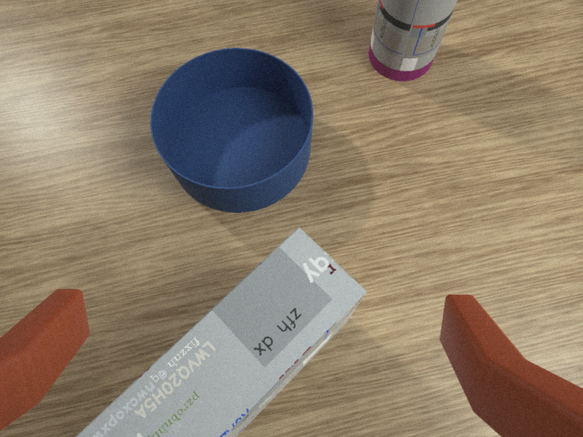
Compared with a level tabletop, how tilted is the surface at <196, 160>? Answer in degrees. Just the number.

0

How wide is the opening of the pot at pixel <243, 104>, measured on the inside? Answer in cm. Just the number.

12.4

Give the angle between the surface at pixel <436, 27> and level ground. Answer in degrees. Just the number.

90

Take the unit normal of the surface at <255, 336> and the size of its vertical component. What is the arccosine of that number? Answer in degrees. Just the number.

0

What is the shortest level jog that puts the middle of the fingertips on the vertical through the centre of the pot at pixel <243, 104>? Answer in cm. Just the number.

18.9

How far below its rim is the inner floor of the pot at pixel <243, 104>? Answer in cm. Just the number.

4.9

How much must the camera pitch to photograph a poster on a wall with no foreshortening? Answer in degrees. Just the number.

70

